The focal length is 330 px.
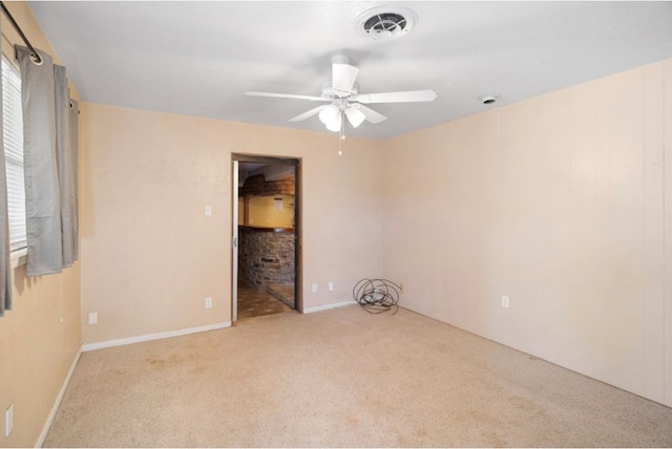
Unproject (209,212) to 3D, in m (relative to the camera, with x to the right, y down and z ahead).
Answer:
(-1.42, -0.14, 3.69)

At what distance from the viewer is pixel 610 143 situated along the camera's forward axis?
98.4 inches

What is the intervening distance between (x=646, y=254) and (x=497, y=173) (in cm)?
135

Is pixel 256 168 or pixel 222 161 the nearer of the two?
pixel 222 161

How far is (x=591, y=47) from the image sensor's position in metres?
2.08

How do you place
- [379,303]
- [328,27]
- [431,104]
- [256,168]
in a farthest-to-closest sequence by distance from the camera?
1. [256,168]
2. [379,303]
3. [431,104]
4. [328,27]

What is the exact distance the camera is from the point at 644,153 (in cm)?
233

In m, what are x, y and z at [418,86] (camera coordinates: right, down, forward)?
(0.68, -1.15, 2.73)

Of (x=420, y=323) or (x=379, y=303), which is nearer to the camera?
(x=420, y=323)

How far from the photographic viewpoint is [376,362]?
286cm

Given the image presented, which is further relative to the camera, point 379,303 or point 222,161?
point 379,303

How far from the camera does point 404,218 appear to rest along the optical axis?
14.6 ft

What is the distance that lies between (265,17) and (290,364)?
2550 millimetres

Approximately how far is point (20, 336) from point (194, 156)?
236 cm

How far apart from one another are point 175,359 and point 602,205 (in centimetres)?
377

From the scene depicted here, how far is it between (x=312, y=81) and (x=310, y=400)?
2.38m

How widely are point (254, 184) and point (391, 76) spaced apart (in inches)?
201

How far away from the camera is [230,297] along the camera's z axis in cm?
384

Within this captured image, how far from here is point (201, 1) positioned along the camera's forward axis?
5.35ft

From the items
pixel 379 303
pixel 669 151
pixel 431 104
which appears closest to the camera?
pixel 669 151

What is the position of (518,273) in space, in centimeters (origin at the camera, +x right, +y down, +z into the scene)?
(174, 47, 314)

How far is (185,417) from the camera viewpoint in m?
2.11

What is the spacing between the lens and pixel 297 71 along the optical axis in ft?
7.97
